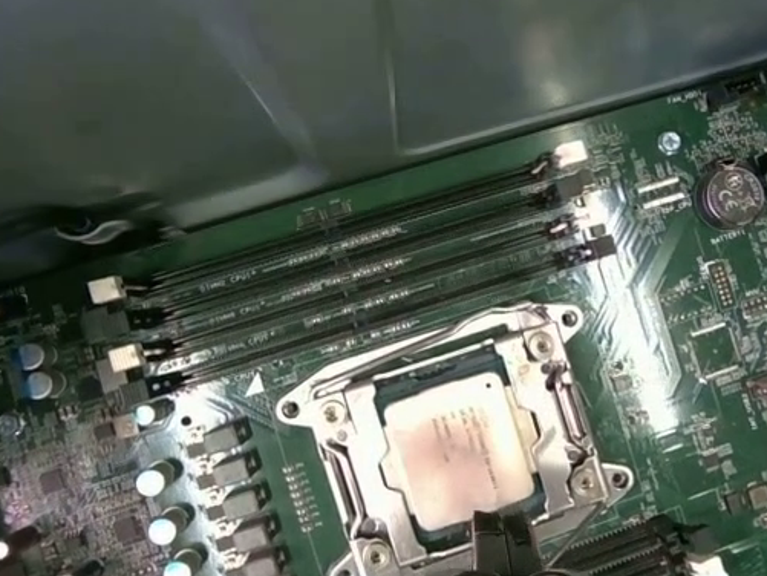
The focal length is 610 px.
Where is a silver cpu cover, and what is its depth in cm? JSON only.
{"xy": [453, 422], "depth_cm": 18.9}
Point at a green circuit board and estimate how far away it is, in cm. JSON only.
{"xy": [698, 310], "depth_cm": 20.6}
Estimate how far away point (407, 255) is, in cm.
19.6
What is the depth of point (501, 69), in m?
0.147
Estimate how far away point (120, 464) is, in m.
0.186
